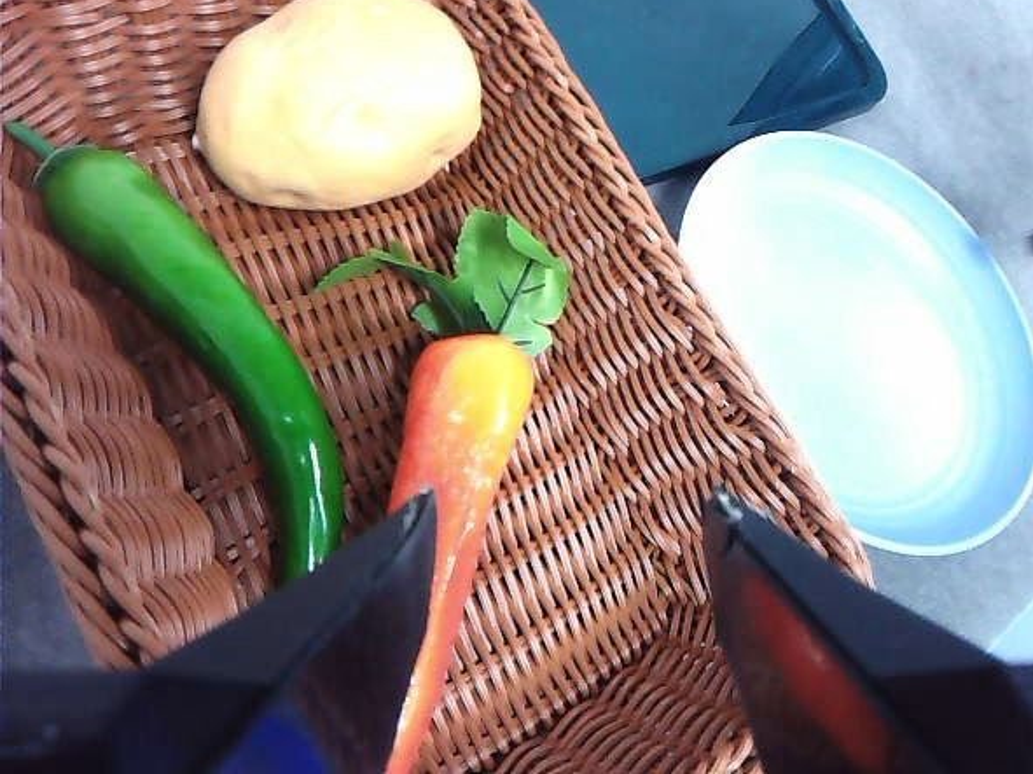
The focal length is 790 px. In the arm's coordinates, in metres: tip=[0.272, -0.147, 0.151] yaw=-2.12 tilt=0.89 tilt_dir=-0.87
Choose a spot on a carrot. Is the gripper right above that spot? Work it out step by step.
Carrot: at (472, 380)
Going straight down, the gripper lands at: (416, 628)
Gap right in the picture ≈ 0.002 m
Gap up in the picture ≈ 0.064 m
Picture right, in the arm's axes = (cos(yaw), sin(yaw)) = (cos(-2.12), sin(-2.12)) = (-0.522, -0.853)
Picture up, in the arm's axes = (-sin(yaw), cos(yaw)) = (0.853, -0.522)
Move = gap right × picture right + gap up × picture up = 0.002 × (-0.522, -0.853) + 0.064 × (0.853, -0.522) = (0.054, -0.035) m
Target = tip + move = (0.272, -0.147) + (0.054, -0.035) = (0.326, -0.182) m
Distance to move = √(0.054² + (-0.035)²) = 0.064 m
Lined up (within 0.02 m)? 0.064 ≥ 0.02, so no
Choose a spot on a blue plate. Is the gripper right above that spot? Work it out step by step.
Blue plate: at (867, 306)
Going straight down, the gripper lands at: (416, 628)
Gap right in the picture ≈ 0.207 m
Gap up in the picture ≈ 0.158 m
Picture right, in the arm's axes = (cos(yaw), sin(yaw)) = (cos(-2.12), sin(-2.12)) = (-0.522, -0.853)
Picture up, in the arm's axes = (-sin(yaw), cos(yaw)) = (0.853, -0.522)
Move = gap right × picture right + gap up × picture up = 0.207 × (-0.522, -0.853) + 0.158 × (0.853, -0.522) = (0.027, -0.259) m
Target = tip + move = (0.272, -0.147) + (0.027, -0.259) = (0.299, -0.406) m
Distance to move = √(0.027² + (-0.259)²) = 0.260 m
Lined up (within 0.02 m)? 0.260 ≥ 0.02, so no
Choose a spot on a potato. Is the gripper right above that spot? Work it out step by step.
Potato: at (343, 100)
Going straight down, the gripper lands at: (416, 628)
Gap right in the picture ≈ -0.046 m
Gap up in the picture ≈ 0.137 m
Picture right, in the arm's axes = (cos(yaw), sin(yaw)) = (cos(-2.12), sin(-2.12)) = (-0.522, -0.853)
Picture up, in the arm's axes = (-sin(yaw), cos(yaw)) = (0.853, -0.522)
Move = gap right × picture right + gap up × picture up = -0.046 × (-0.522, -0.853) + 0.137 × (0.853, -0.522) = (0.141, -0.032) m
Target = tip + move = (0.272, -0.147) + (0.141, -0.032) = (0.413, -0.179) m
Distance to move = √(0.141² + (-0.032)²) = 0.145 m
Lined up (within 0.02 m)? 0.145 ≥ 0.02, so no
